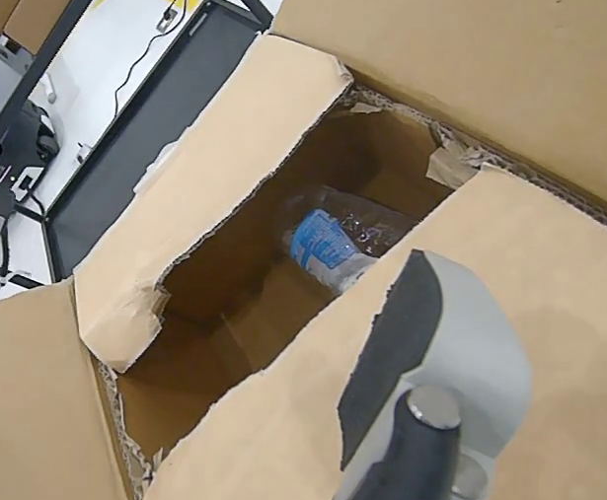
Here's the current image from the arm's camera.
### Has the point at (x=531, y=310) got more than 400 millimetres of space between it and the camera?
No

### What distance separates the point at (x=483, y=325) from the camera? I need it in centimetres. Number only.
9.2

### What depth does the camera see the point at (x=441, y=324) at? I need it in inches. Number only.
3.5

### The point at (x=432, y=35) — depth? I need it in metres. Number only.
0.225

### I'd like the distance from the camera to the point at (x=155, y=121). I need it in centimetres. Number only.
103.0

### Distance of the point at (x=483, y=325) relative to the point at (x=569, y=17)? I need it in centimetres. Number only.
14.9

